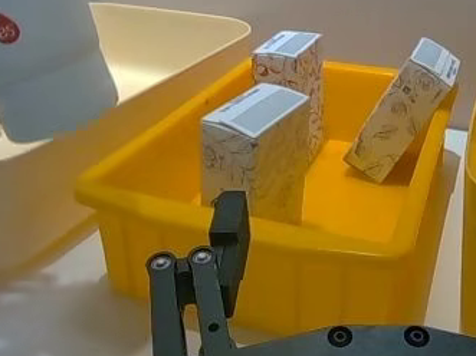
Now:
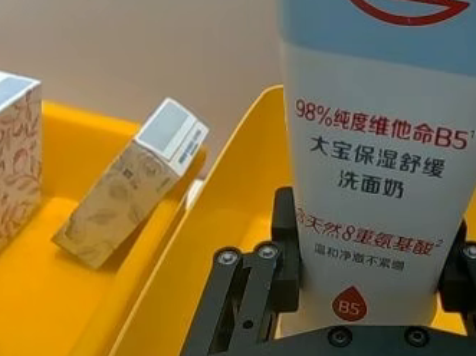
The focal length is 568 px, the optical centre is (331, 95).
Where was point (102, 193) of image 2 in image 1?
[385, 110]
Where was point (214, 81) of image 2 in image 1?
[449, 33]
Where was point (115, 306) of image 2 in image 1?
[428, 168]
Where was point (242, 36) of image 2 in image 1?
out of view
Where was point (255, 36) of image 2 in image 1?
out of view
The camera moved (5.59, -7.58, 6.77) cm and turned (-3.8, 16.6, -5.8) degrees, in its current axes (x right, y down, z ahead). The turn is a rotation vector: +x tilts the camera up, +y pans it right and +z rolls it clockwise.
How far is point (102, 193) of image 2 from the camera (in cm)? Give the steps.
Match in image 1: (385, 110)
Lens distortion: small
With the camera's turn undone = (385, 110) rotated by (3.8, -16.6, 5.8) degrees = (219, 69)
Parallax in y = 69 - 193 = -124 px
Pixels from centre = 69 - 95 = -26 px
Depth = (focal length * move down - pixels from centre * move ahead) / parallax = (568 * (-7.58) - (-26) * 6.77) / (-124) = (-4305.44 - (-176.02)) / (-124) = -4129.42 / (-124) = 33.3 cm
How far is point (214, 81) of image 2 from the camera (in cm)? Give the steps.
Match in image 1: (449, 33)
Lens distortion: small
With the camera's turn undone = (449, 33) rotated by (3.8, -16.6, 5.8) degrees = (291, 0)
Parallax in y = 0 - 81 = -81 px
Pixels from centre = 0 - 95 = -95 px
Depth = (focal length * move down - pixels from centre * move ahead) / parallax = (568 * (-7.58) - (-95) * 6.77) / (-81) = (-4305.44 - (-643.15)) / (-81) = -3662.29 / (-81) = 45.2 cm
